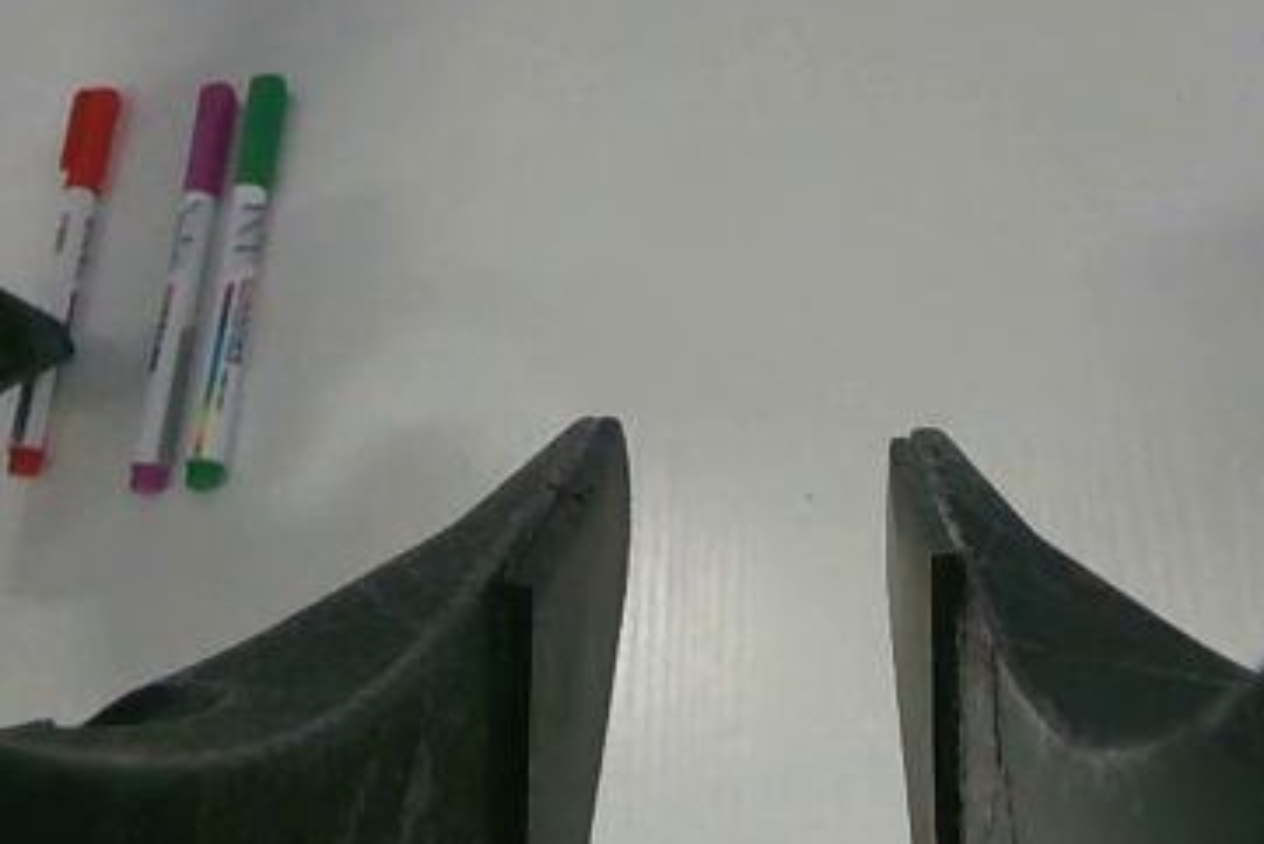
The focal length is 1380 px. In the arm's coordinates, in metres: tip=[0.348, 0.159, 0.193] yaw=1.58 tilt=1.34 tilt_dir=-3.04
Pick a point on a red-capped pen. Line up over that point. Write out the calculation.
Red-capped pen: at (89, 155)
Where the gripper would land: (1089, 697)
Gap right in the image ≈ -0.328 m
Gap up in the image ≈ 0.195 m
Image right, in the arm's axes = (cos(yaw), sin(yaw)) = (cos(1.58), sin(1.58)) = (-0.009, 1.000)
Image up, in the arm's axes = (-sin(yaw), cos(yaw)) = (-1.000, -0.009)
Move = gap right * image right + gap up * image up = -0.328 * (-0.009, 1.000) + 0.195 * (-1.000, -0.009) = (-0.192, -0.330) m
Goal = tip + move = (0.348, 0.159) + (-0.192, -0.330) = (0.156, -0.171) m
Length of the move = sqrt((-0.192)^2 + (-0.330)^2) = 0.382 m
Already lined up (within 0.02 m)? 0.382 >= 0.02, so no
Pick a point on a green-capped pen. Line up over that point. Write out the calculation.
Green-capped pen: at (267, 96)
Where the gripper would land: (1089, 697)
Gap right in the image ≈ -0.254 m
Gap up in the image ≈ 0.203 m
Image right, in the arm's axes = (cos(yaw), sin(yaw)) = (cos(1.58), sin(1.58)) = (-0.009, 1.000)
Image up, in the arm's axes = (-sin(yaw), cos(yaw)) = (-1.000, -0.009)
Move = gap right * image right + gap up * image up = -0.254 * (-0.009, 1.000) + 0.203 * (-1.000, -0.009) = (-0.201, -0.256) m
Goal = tip + move = (0.348, 0.159) + (-0.201, -0.256) = (0.147, -0.097) m
Length of the move = sqrt((-0.201)^2 + (-0.256)^2) = 0.325 m
Already lined up (within 0.02 m)? 0.325 >= 0.02, so no
